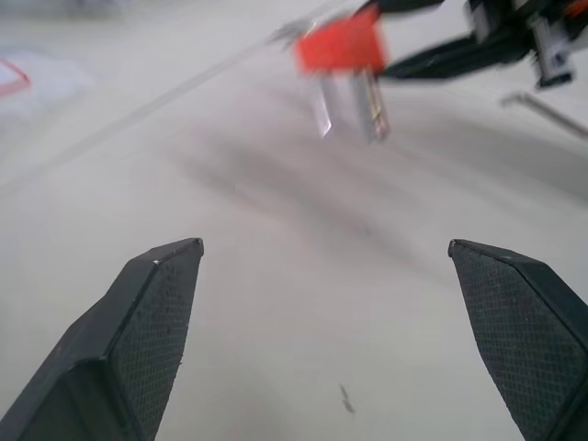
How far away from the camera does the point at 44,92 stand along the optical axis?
25.5 cm

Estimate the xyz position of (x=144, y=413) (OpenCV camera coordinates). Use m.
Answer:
(-0.027, 0.034, 0.065)

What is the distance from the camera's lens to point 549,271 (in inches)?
2.87

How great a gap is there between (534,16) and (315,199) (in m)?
0.141

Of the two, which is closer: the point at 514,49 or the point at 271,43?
the point at 514,49

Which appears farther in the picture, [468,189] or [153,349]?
[468,189]

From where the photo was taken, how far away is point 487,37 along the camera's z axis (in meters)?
0.180

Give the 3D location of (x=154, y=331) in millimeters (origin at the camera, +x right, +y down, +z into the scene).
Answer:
(-27, 21, 70)

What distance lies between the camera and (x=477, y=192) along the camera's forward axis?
22.7cm

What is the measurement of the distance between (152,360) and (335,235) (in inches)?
5.52

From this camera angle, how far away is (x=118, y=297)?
0.065 m

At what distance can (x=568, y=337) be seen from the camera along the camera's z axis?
0.060 m

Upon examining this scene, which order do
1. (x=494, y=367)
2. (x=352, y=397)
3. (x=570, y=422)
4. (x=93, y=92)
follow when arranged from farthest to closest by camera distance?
(x=93, y=92)
(x=352, y=397)
(x=494, y=367)
(x=570, y=422)

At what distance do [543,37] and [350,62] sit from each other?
9.4cm

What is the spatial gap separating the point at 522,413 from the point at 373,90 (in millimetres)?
150

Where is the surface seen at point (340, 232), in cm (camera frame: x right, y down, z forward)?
(2.5, 0.5, 20.0)

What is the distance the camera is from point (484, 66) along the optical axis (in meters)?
0.188

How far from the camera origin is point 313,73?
0.573 ft

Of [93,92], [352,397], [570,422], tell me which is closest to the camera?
[570,422]

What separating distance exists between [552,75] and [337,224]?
0.126 metres

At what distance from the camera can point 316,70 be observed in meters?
0.173

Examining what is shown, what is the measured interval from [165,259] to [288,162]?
0.161 meters

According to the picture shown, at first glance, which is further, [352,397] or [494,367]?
[352,397]
